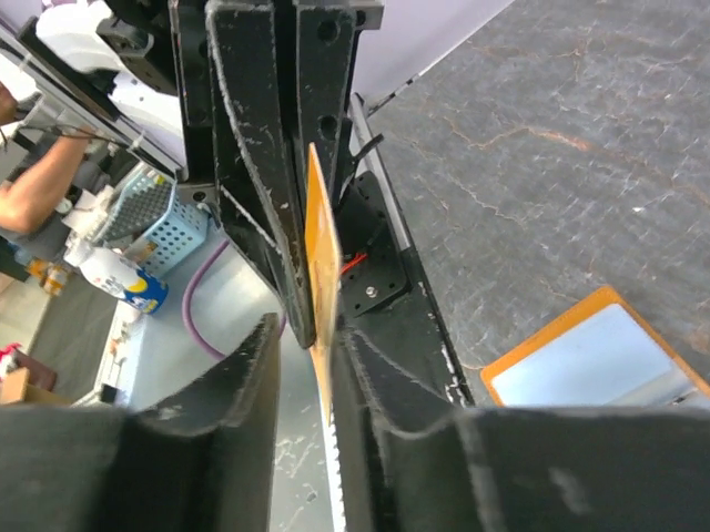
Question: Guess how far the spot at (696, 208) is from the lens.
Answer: Looks like 33.1 centimeters.

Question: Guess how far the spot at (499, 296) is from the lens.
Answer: Looks like 38.6 centimeters.

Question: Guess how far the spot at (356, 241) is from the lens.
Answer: Looks like 49.7 centimeters.

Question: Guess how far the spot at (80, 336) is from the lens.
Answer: Looks like 321.8 centimeters.

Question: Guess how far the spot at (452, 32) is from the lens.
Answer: Looks like 67.4 centimeters.

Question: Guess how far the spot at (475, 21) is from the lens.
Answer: Looks like 63.9 centimeters.

